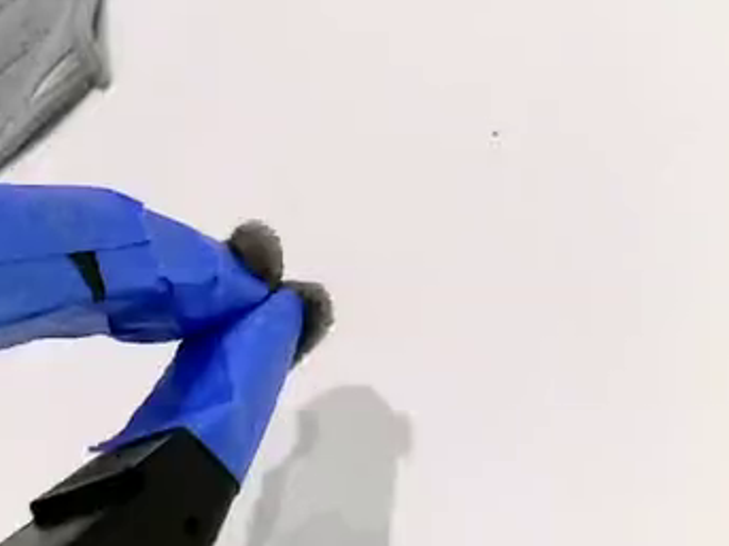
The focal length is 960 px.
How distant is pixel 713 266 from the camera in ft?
0.489

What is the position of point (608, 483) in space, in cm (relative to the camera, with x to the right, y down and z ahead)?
(3.6, 3.1, 14.5)

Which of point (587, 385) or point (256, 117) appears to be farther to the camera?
point (256, 117)

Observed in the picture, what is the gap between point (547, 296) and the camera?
0.162 metres

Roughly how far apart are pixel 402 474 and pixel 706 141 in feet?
0.245

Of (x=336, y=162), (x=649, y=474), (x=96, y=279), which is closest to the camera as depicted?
(x=96, y=279)

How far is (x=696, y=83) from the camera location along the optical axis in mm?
163

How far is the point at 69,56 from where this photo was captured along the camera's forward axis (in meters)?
0.261

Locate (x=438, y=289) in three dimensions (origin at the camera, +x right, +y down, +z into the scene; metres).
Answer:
(0.013, 0.003, 0.174)

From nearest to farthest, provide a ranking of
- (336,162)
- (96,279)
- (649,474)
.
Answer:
(96,279)
(649,474)
(336,162)

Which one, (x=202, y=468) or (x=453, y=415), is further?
(x=453, y=415)

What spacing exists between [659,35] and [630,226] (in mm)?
38

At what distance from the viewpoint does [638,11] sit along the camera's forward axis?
0.174m

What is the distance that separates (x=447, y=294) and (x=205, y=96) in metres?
0.091

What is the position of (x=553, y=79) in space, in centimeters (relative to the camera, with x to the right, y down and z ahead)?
(3.6, -3.6, 17.8)

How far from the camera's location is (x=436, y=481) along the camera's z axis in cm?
16.0

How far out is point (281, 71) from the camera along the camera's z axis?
0.718ft

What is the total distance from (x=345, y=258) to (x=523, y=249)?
0.037 meters

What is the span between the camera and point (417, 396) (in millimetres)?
167

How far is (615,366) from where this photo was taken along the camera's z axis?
151 millimetres

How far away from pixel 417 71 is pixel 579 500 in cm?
9.3

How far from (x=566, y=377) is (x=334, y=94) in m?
0.086

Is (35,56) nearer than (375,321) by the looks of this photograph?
No
